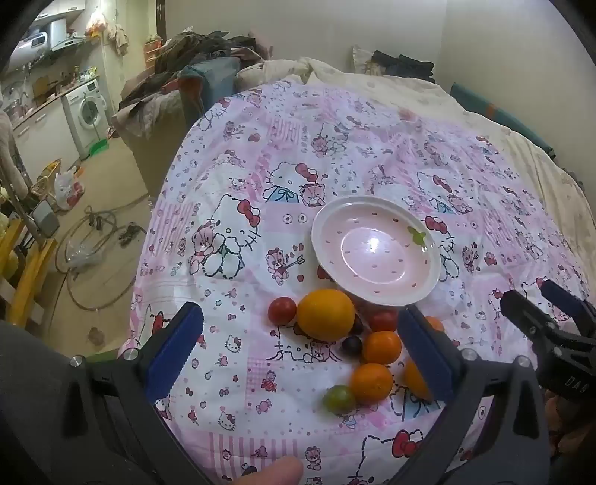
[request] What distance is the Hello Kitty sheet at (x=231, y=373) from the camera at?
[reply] About 190 mm.
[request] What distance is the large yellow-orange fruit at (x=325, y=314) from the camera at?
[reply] About 216 mm.
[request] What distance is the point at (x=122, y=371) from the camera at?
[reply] About 49 mm.
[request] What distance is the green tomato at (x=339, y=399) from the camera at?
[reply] About 174 mm.
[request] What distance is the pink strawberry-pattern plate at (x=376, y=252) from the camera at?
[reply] About 329 mm.
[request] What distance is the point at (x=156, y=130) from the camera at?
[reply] About 594 mm.
